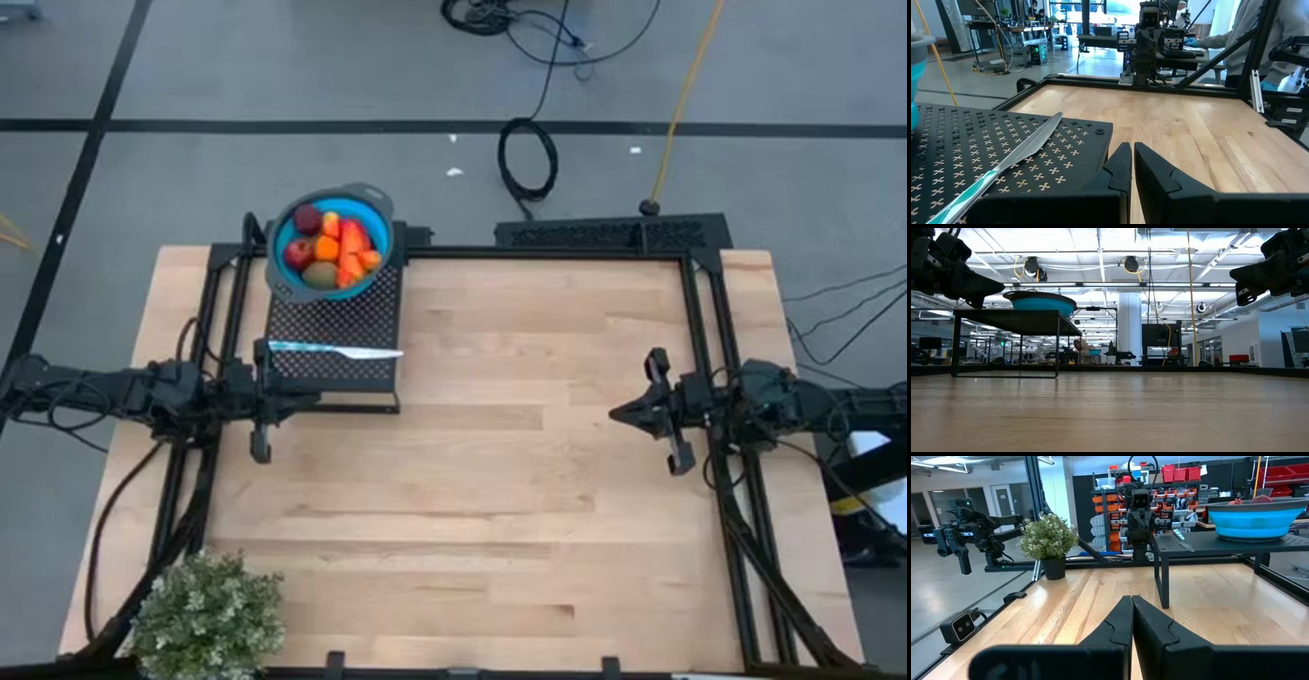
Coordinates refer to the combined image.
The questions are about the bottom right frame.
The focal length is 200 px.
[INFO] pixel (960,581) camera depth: 10.7 feet
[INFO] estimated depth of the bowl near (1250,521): 1.3 feet
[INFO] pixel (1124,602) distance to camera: 0.3 feet
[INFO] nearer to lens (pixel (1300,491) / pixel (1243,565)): pixel (1243,565)
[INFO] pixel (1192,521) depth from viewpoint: 7.3 feet
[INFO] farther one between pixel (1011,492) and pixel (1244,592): pixel (1011,492)
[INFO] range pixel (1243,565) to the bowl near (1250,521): 1.1 feet
